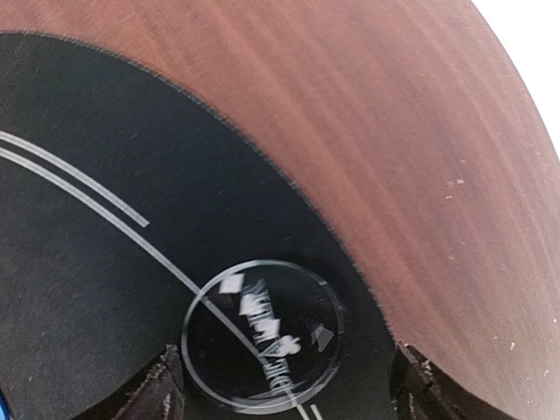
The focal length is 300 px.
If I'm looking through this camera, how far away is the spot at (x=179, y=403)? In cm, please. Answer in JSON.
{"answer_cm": 8.1}
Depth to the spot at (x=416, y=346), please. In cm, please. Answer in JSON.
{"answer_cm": 12.8}
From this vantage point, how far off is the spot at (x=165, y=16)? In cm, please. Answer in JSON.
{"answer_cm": 9.9}
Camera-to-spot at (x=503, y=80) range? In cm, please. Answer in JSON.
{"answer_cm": 16.2}
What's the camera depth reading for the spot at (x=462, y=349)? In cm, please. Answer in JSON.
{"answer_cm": 13.8}
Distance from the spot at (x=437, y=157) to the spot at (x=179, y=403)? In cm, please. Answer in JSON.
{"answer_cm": 15.5}
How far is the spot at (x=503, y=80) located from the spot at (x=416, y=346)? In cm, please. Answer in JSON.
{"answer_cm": 19.1}
